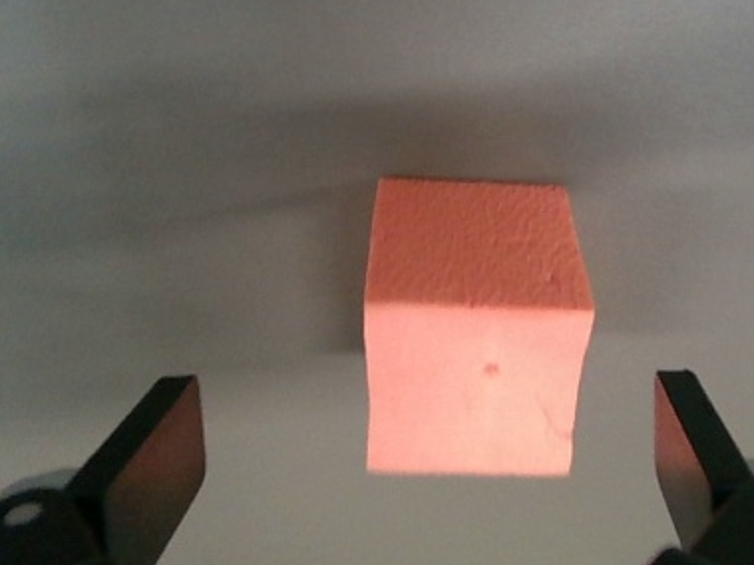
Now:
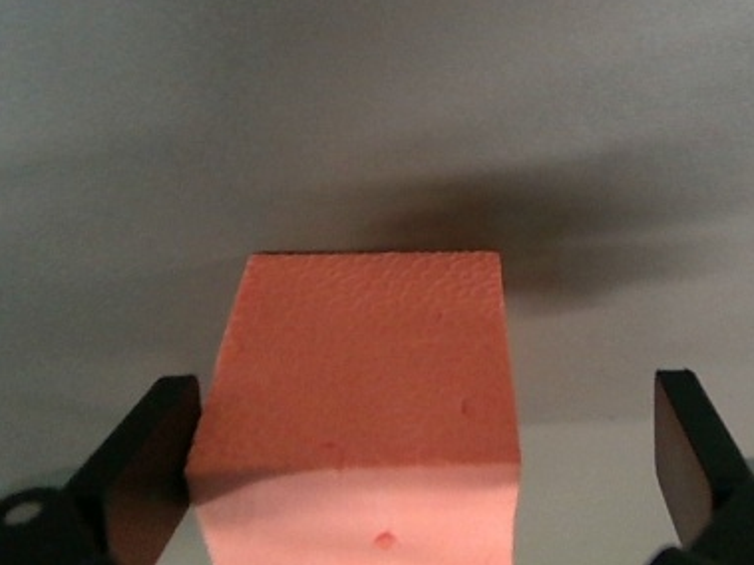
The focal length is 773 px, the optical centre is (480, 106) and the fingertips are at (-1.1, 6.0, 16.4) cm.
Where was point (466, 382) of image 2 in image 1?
[552, 265]
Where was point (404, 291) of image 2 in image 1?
[499, 207]
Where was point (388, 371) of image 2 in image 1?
[499, 252]
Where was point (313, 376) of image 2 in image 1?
[446, 252]
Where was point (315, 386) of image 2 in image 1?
[449, 258]
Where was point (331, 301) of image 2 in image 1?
[446, 210]
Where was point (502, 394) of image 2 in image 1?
[578, 273]
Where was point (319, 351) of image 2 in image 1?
[447, 237]
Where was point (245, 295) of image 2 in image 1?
[382, 202]
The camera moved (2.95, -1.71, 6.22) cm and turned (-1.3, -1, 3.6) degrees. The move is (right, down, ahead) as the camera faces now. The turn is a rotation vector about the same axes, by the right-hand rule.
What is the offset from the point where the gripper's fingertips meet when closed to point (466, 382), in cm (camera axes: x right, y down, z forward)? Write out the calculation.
Match in image 1: (552, 265)
Lens distortion: small
Corrected for the turn = (552, 265) rotated by (1.3, 1, -3.6) degrees = (575, 242)
Parallax in y = 242 - 382 = -140 px
Pixels from centre = 242 - 106 = 136 px
Depth = (focal length × move down - pixels from centre × move ahead) / parallax = (773 × (-1.71) - 136 × 6.22) / (-140) = (-1321.83 - 845.92) / (-140) = -2167.75 / (-140) = 15.5 cm
Right of the camera = (x - centre x) × depth / focal length = (466 - 480) × 15.5 / 773 = -0.3 cm
Down from the camera = (y - centre y) × depth / focal length = (382 - 106) × 15.5 / 773 = 5.5 cm
From the fingertips = (right, down, depth) - fingertips = (-0.3, 5.5, 15.5) - (-1.1, 6.0, 16.4) = (0.8, -0.5, -0.9) cm
Between the fingers? yes
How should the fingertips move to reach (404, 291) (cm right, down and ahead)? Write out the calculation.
Match in image 1: (499, 207)
Lens distortion: small
Corrected for the turn = (499, 207) rotated by (1.3, 1, -3.6) degrees = (518, 187)
Parallax in x = 518 - 404 = 114 px
Pixels from centre = 518 - 480 = 38 px
Depth = (focal length × move right - pixels from centre × move ahead) / parallax = (773 × 2.95 - 38 × 6.22) / 114 = (2280.35 - 236.36) / 114 = 2043.99 / 114 = 17.9 cm
Right of the camera = (x - centre x) × depth / focal length = (404 - 480) × 17.9 / 773 = -1.8 cm
Down from the camera = (y - centre y) × depth / focal length = (291 - 106) × 17.9 / 773 = 4.3 cm
From the fingertips = (right, down, depth) - fingertips = (-1.8, 4.3, 17.9) - (-1.1, 6.0, 16.4) = (-0.7, -1.7, 1.5) cm
Between the fingers? no
